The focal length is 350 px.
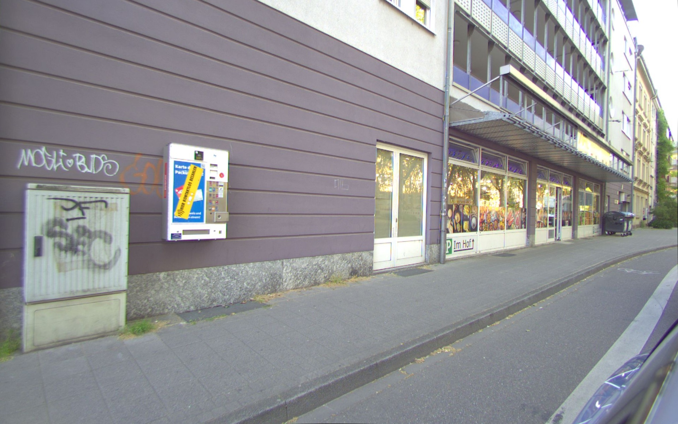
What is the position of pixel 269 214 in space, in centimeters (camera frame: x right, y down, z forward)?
(-92, 9, 494)

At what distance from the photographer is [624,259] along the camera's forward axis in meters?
11.1

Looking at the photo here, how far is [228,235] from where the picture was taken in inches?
178

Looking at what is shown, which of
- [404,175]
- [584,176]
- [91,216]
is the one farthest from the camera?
[584,176]

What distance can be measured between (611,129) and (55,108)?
27440 mm

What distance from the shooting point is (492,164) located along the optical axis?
40.9ft

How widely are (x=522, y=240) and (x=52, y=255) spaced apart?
42.0ft

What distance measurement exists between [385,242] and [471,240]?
372cm

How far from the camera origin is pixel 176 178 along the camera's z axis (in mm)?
3811

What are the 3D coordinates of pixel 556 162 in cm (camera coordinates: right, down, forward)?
(902, -178, 1426)

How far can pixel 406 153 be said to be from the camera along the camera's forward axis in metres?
7.42

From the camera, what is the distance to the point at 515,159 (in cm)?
1228

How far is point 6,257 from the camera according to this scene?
10.1ft

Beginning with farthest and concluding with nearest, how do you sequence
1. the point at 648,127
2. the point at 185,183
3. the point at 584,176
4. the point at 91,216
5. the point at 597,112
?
the point at 648,127
the point at 597,112
the point at 584,176
the point at 185,183
the point at 91,216

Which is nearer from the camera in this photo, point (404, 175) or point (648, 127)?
point (404, 175)

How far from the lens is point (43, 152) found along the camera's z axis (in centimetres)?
325

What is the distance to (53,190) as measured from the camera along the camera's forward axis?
3.05 meters

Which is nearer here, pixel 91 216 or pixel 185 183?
pixel 91 216

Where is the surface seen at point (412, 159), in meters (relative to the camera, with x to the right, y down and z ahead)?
(1.73, -1.02, 7.69)

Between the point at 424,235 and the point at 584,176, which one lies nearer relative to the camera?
the point at 424,235

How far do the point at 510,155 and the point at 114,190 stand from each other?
1197 centimetres

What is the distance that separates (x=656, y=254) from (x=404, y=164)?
38.3 ft

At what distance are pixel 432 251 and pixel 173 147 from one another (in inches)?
235
